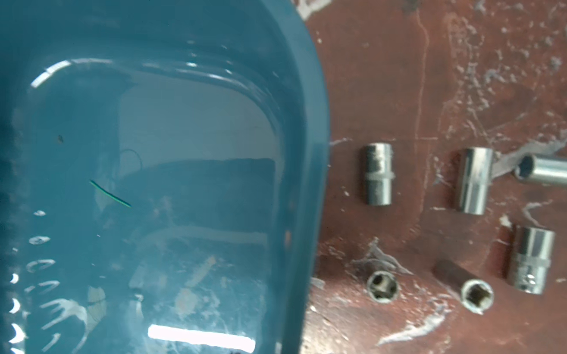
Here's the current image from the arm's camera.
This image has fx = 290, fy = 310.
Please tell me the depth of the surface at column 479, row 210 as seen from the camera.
4.8 in.
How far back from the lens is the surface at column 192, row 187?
5.6 in.
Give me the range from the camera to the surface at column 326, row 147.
2.9 in.
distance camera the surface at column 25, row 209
6.0 in.
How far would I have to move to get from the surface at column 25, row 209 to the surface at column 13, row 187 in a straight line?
0.5 in.
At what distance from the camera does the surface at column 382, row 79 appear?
5.4 in.
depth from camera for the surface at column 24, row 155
6.0 in.
